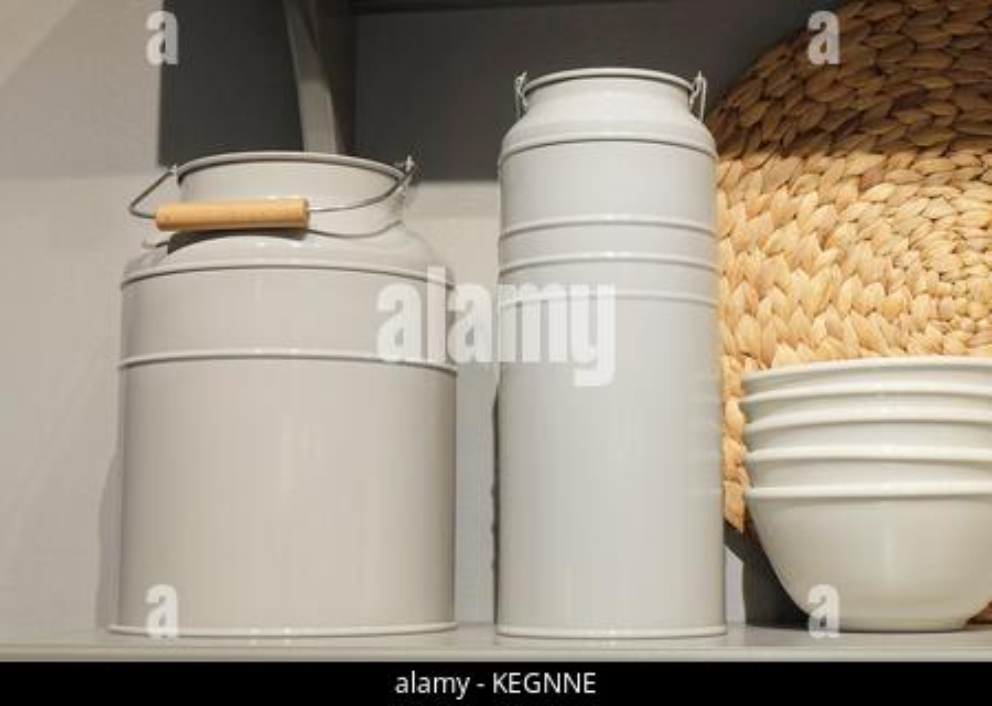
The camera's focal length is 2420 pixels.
width of the white milk can seen at (658, 382)?
0.4 ft
So how long's the wooden handle seen at (234, 215)?
0.3 ft
For this image, determine the depth of the rounded base of can seen at (289, 629).
4.2 ft
